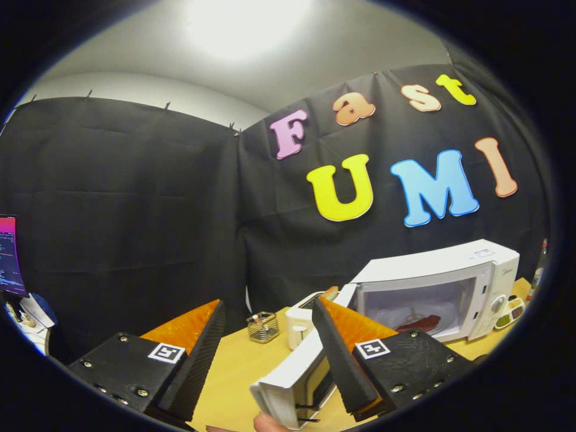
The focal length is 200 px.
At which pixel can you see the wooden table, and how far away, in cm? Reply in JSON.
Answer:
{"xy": [237, 366], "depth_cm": 35.4}

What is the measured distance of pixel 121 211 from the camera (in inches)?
25.81

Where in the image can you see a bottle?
(540,264)

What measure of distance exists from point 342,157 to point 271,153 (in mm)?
448

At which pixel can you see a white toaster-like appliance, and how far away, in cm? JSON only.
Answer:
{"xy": [300, 327], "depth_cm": 38.7}

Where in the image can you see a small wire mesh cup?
(263,327)

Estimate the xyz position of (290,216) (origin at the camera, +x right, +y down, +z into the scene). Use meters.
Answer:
(0.011, 0.005, 0.991)

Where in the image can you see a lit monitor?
(0, 251)

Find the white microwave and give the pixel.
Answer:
[436,270]

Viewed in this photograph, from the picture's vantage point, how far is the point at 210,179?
41.36 inches

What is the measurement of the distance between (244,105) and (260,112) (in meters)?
0.290

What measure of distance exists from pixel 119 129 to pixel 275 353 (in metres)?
1.359

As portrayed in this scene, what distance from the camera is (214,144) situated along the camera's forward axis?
45.15 inches

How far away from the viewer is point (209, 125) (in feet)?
3.850

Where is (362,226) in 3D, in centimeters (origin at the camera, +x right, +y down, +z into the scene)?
(31.4, 4.8, 78.4)

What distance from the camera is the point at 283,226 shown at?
1002mm

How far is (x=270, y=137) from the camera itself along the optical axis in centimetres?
115.5

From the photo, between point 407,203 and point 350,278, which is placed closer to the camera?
point 407,203

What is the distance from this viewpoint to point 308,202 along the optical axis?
0.948m

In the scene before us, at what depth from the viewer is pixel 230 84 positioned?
1.946m

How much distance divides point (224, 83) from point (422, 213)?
8.821 ft

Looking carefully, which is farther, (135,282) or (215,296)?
(215,296)

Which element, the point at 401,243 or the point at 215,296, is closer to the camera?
the point at 401,243
